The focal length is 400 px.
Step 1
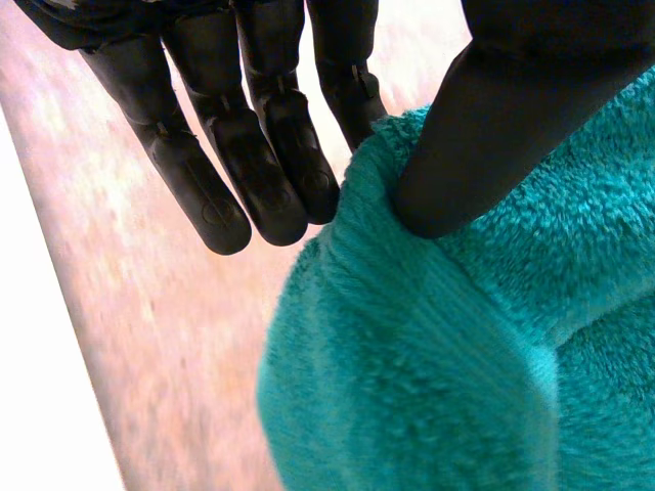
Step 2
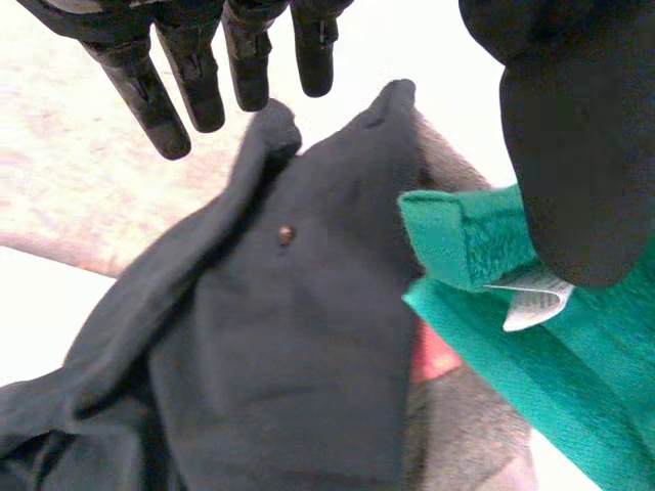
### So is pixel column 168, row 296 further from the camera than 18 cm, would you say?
yes

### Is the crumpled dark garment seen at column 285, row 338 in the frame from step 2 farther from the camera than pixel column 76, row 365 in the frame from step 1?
no

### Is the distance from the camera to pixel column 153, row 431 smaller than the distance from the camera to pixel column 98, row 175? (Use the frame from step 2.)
yes

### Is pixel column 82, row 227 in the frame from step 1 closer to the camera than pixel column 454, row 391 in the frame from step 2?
no

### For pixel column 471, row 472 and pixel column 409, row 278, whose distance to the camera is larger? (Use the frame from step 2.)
pixel column 409, row 278

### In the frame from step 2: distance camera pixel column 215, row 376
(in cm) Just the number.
22.6

